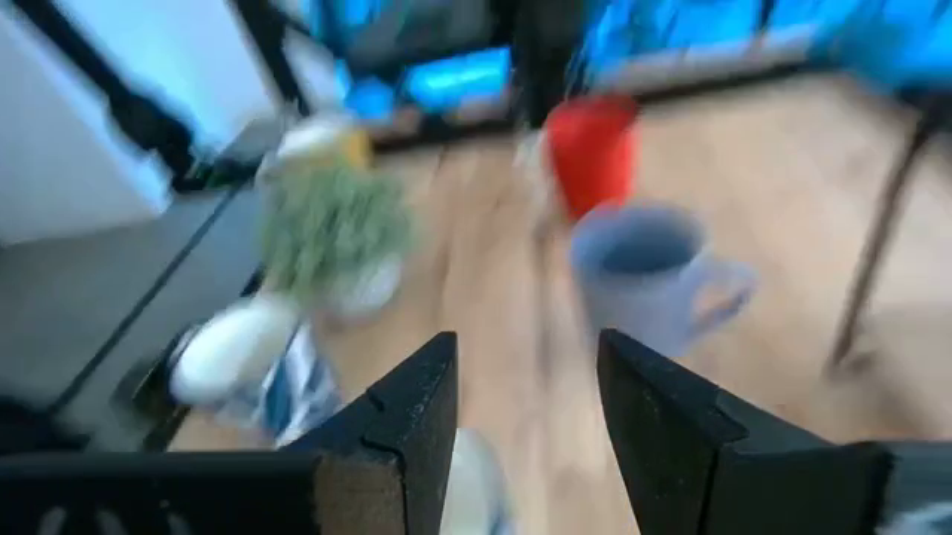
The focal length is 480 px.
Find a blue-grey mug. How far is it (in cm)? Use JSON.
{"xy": [646, 268], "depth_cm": 36.6}
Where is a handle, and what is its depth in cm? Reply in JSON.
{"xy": [738, 275], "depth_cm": 40.8}
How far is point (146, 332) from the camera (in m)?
2.04
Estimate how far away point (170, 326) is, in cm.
203.7
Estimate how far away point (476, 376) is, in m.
0.39
